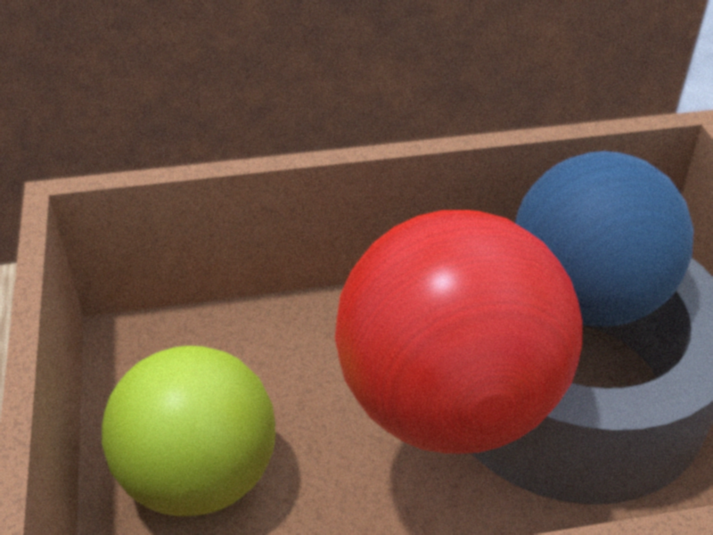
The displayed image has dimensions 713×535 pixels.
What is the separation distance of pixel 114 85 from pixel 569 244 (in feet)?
1.824

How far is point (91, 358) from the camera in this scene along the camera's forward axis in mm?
418

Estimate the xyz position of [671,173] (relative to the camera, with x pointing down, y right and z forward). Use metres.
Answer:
(-0.043, 0.145, 0.439)

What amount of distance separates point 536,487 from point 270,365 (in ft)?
0.407

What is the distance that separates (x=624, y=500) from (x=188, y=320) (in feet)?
0.662

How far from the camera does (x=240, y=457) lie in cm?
33.1

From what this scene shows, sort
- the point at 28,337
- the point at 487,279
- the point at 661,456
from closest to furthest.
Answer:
the point at 487,279
the point at 28,337
the point at 661,456

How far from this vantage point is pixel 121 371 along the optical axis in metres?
0.413

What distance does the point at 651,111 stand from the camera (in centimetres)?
95.2

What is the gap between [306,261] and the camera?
43.7 cm

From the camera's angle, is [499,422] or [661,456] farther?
[661,456]

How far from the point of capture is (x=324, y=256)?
0.436 metres

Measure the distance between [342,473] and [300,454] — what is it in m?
0.019

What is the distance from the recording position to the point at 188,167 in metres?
0.398

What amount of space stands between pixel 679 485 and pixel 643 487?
0.065ft

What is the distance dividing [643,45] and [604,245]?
61.9 centimetres

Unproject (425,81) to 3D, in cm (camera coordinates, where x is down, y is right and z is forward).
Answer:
(-16.8, 6.3, 86.7)

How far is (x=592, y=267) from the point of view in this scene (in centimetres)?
33.8

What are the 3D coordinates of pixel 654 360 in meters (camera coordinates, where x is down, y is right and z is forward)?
(0.040, 0.128, 0.411)

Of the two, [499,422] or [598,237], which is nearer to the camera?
[499,422]

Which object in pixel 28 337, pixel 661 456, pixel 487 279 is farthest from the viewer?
pixel 661 456

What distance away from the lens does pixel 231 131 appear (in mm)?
857

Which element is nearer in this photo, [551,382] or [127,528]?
[551,382]
